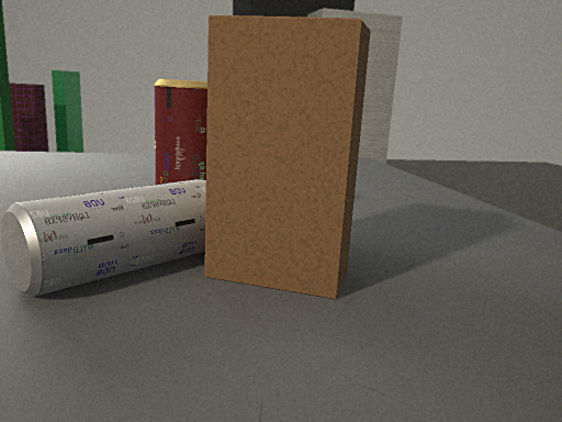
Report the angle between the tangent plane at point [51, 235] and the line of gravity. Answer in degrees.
About 30°.
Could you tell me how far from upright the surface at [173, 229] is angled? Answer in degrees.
About 8°.
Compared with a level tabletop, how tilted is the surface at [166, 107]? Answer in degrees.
About 90°.
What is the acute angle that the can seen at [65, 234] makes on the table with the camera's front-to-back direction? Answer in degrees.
About 43°.
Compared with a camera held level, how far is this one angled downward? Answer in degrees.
About 15°.
